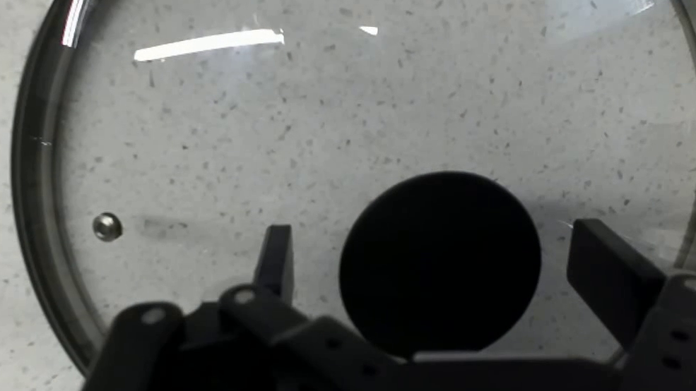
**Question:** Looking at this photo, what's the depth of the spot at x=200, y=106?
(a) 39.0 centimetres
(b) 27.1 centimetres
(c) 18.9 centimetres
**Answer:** c

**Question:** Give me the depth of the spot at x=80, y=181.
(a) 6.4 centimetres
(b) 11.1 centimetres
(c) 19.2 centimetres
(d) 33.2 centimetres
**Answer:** c

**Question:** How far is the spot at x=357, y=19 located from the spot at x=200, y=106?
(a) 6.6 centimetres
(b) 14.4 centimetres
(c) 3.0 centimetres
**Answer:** a

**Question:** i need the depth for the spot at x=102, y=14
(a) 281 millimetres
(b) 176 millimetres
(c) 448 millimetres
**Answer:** b

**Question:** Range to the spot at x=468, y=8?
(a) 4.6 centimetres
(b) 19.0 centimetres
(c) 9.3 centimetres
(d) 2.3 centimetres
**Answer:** b

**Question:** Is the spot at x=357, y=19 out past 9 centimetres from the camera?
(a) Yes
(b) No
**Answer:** a

